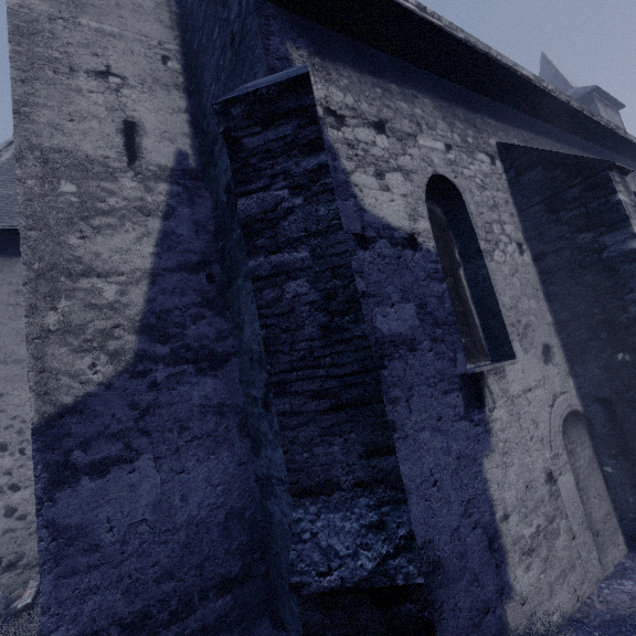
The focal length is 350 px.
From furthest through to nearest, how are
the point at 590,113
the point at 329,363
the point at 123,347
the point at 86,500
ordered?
the point at 590,113
the point at 123,347
the point at 86,500
the point at 329,363

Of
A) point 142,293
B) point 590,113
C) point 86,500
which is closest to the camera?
point 86,500

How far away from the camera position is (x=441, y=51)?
4979mm

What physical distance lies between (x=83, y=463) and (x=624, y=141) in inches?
489

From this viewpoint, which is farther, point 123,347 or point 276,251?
point 123,347

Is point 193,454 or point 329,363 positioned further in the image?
point 193,454

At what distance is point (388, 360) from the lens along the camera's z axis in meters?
3.53

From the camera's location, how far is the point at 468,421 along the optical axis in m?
3.92

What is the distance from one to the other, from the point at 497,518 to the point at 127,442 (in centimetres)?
424

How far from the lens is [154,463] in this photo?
4251 millimetres

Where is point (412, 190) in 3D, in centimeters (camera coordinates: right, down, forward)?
(116, -158, 444)

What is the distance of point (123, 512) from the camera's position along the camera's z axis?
3.96 m

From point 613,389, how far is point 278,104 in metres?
5.58

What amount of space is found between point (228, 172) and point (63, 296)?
104 inches

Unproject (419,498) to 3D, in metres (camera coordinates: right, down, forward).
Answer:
(0.93, 1.67, 3.29)

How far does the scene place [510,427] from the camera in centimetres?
427

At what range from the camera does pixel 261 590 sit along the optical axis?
4.50 meters

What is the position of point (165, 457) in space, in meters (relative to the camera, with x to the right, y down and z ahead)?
(-1.92, 1.75, 4.33)

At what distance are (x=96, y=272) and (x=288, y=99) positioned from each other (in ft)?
11.7

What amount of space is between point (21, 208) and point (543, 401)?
709 centimetres

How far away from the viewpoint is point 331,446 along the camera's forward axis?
6.34ft

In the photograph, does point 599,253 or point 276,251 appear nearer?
point 276,251

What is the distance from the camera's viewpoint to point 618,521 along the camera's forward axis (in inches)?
196
